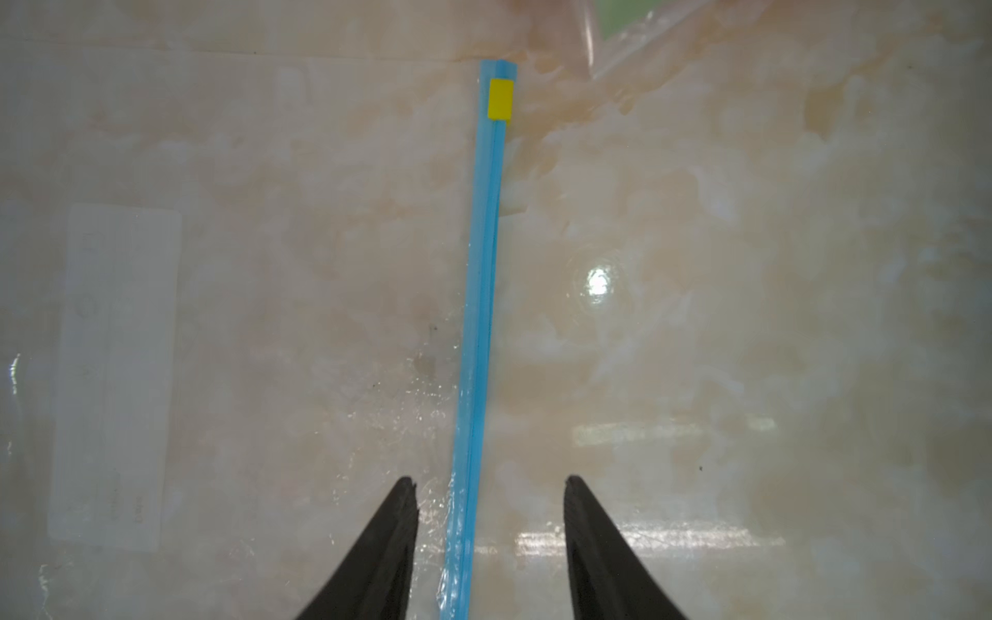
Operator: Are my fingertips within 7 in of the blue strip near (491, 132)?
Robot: yes
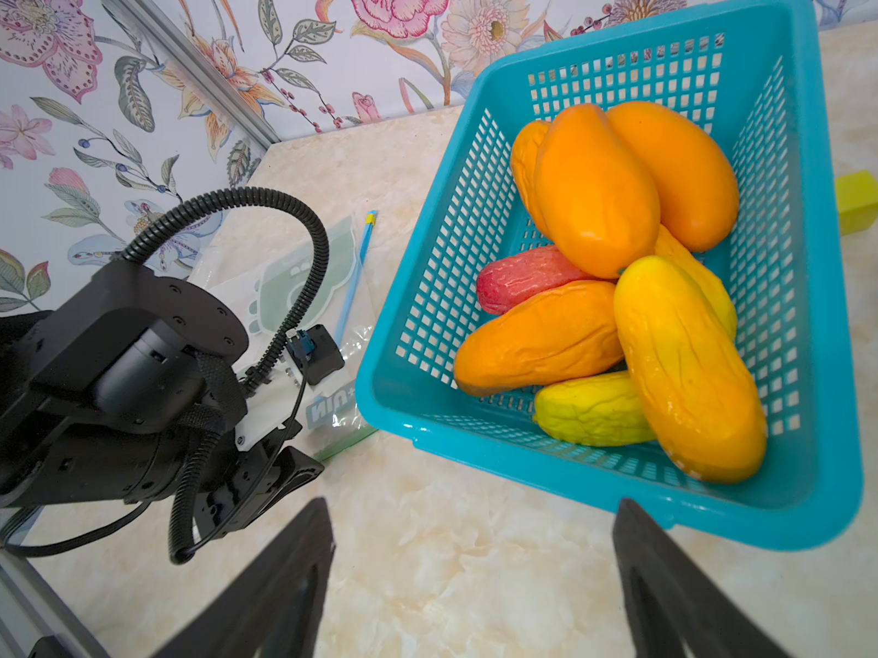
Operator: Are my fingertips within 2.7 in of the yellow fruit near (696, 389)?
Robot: no
